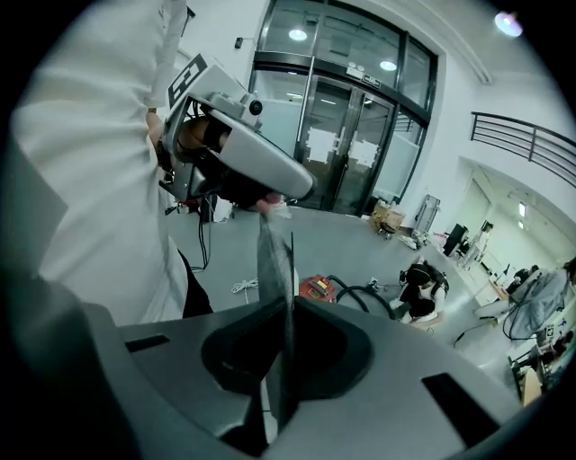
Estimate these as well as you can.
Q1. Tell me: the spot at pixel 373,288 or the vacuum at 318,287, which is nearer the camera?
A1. The vacuum at 318,287

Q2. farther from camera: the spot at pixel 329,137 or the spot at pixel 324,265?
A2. The spot at pixel 329,137

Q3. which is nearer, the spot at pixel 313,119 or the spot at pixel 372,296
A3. The spot at pixel 372,296

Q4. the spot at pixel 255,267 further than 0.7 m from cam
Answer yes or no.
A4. Yes

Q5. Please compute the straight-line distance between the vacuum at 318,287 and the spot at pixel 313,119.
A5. About 2.43 m

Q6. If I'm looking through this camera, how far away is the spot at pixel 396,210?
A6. About 2.32 m

